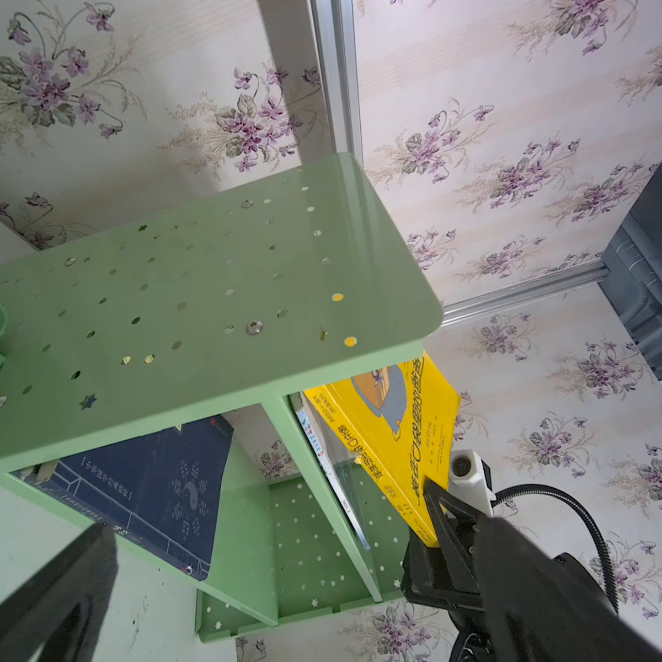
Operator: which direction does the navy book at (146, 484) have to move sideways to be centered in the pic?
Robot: right
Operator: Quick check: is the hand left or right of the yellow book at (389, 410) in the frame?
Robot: left
